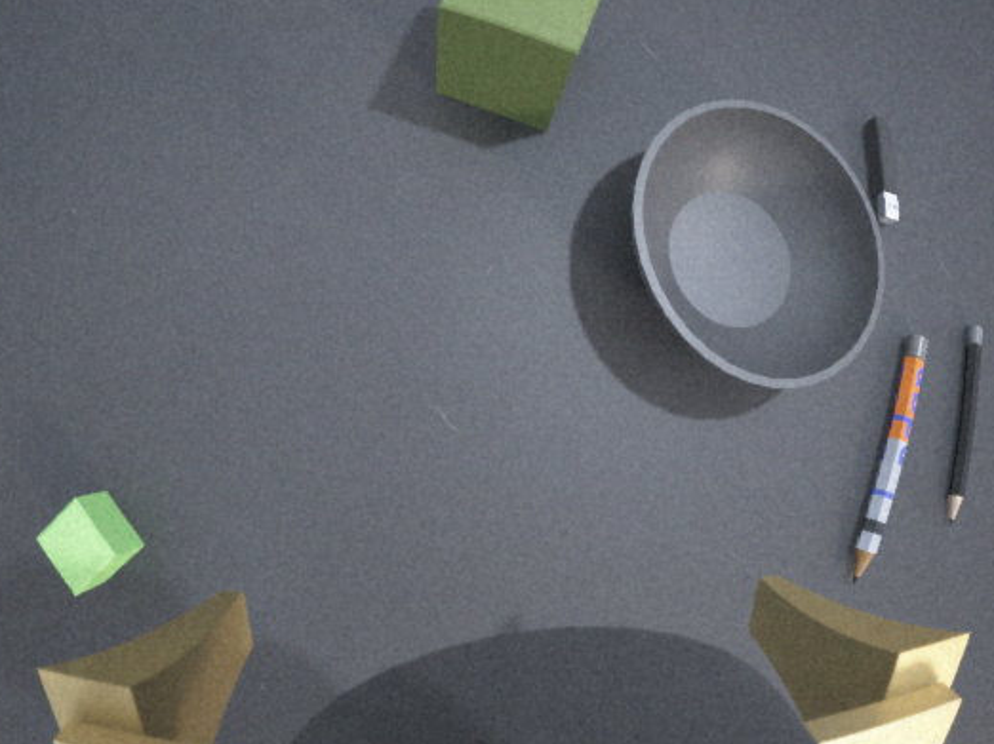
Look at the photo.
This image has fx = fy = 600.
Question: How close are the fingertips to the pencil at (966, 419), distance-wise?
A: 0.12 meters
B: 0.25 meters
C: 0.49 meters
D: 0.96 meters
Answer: B

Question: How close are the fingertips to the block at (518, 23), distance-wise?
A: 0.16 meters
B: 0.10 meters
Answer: A

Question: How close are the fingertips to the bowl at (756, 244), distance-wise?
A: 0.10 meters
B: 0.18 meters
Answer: B

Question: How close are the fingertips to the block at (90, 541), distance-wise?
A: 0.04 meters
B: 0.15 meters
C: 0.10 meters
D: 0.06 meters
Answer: B

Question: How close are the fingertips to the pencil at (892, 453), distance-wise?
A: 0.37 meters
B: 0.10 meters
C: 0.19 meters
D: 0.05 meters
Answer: C

